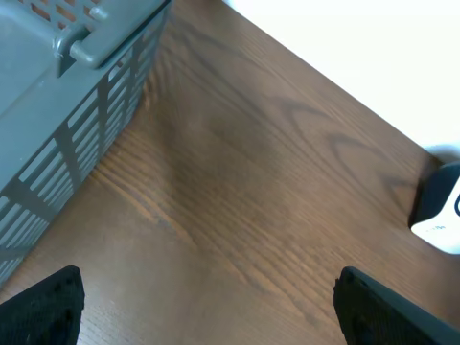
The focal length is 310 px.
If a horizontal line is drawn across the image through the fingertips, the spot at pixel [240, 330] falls below it.
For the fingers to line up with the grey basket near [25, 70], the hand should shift 21 cm to the left.
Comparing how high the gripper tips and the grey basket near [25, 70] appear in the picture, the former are lower.
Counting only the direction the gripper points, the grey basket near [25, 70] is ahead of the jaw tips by 30 cm.
